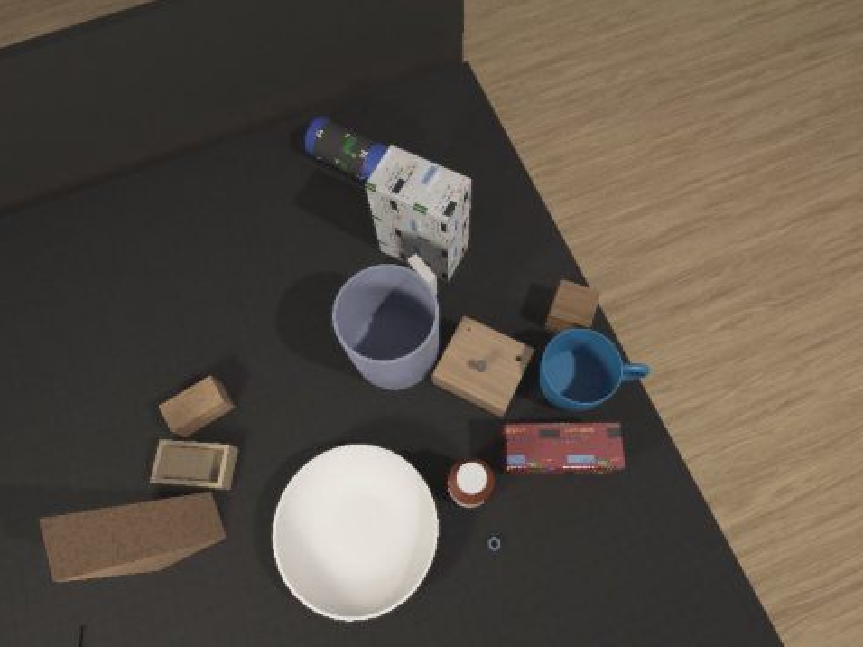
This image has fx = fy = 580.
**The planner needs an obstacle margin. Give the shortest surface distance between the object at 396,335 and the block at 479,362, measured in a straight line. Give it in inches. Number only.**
0.3

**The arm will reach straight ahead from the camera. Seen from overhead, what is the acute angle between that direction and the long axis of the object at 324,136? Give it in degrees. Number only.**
55

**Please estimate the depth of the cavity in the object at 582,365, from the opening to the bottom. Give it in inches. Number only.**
2.6

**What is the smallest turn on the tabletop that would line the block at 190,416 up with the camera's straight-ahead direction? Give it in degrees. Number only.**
62

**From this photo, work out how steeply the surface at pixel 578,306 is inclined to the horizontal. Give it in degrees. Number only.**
0

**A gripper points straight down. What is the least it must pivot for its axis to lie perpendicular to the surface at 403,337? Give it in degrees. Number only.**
0

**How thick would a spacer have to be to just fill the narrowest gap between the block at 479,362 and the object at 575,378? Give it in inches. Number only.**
0.5

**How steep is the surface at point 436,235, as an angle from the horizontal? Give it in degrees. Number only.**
90

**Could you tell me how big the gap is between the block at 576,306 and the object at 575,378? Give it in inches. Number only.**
0.5

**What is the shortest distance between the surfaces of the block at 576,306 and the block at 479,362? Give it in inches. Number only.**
1.7

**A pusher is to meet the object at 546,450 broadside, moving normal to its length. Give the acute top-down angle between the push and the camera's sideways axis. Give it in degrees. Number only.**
86

